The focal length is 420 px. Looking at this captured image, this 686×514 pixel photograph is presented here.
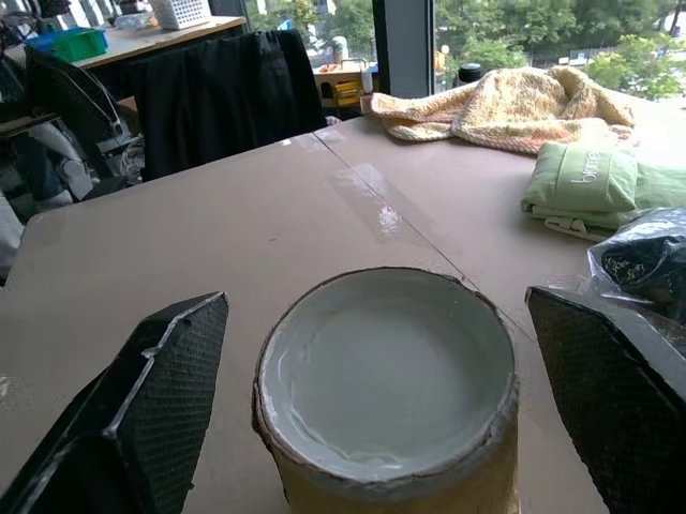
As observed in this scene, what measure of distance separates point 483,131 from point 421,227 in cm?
19.2

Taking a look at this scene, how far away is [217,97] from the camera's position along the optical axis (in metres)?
0.97

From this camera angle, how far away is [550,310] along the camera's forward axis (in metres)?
0.09

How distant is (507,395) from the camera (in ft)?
0.29

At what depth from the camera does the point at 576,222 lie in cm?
35.1

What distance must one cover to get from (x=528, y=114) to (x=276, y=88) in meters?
0.61

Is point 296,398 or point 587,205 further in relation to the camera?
point 587,205

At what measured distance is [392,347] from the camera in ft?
0.33

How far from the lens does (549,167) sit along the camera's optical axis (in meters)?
0.38

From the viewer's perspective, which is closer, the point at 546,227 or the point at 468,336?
the point at 468,336

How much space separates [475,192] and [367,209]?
0.11 metres

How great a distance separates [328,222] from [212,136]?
27.07 inches

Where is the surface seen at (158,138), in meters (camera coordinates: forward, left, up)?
(0.983, 0.418, 0.281)

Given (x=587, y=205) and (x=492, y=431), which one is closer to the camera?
(x=492, y=431)

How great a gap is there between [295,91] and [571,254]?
797mm

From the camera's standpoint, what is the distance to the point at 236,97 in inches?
38.21

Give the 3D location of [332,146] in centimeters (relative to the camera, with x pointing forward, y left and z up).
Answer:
(57.3, 0.5, 15.3)

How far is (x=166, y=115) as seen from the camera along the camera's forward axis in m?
0.98

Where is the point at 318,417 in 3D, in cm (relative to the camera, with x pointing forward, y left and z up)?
(9.2, 0.4, -3.5)

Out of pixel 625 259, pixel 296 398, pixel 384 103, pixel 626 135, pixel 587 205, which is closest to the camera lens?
pixel 296 398

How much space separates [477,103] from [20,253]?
1.887 ft

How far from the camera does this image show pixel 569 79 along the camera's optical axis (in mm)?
527

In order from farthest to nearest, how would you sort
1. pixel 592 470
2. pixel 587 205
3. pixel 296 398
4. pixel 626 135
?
pixel 626 135
pixel 587 205
pixel 296 398
pixel 592 470
